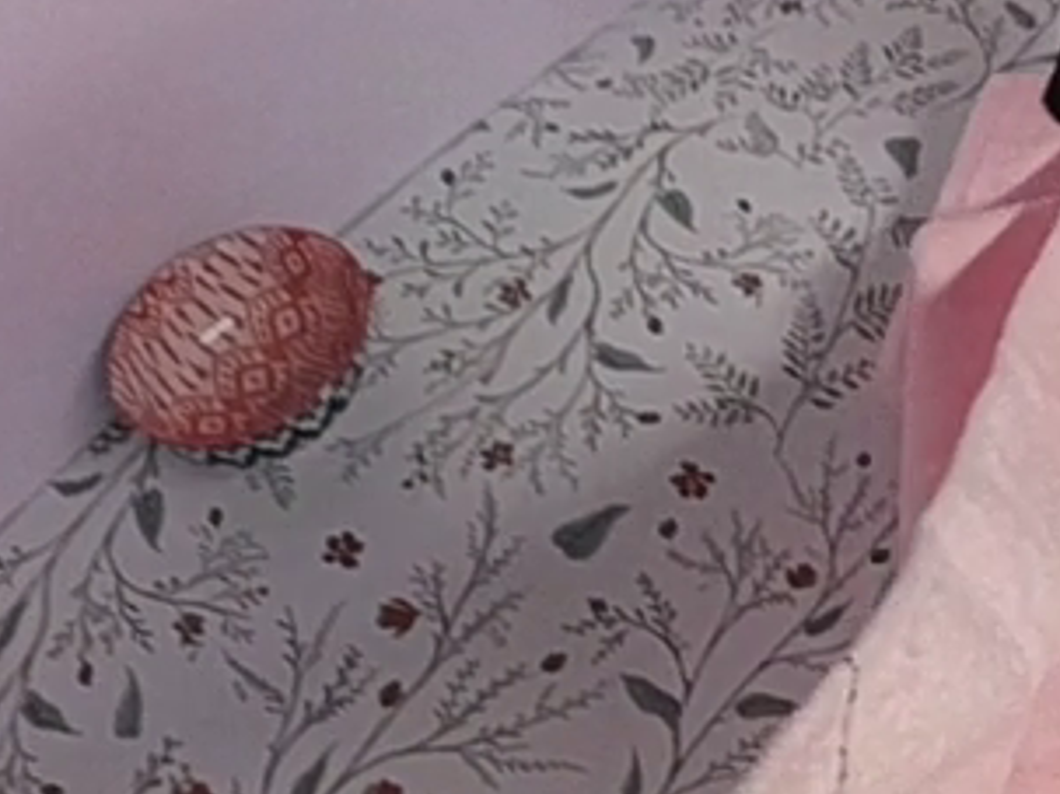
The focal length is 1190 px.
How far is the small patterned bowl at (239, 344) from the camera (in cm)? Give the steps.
Physical span ≈ 11.9 cm
Edge pixels: (116, 411), (361, 268)
Span in the image = √((361 - 116)² + (411 - 268)²) = 284 px
Depth = focal length × physical span / span in the image = 1190 × 11.9 / 284 = 49.9 cm
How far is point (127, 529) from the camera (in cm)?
48.0
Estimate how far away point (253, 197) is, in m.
0.53
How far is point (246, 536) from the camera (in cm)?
47.3
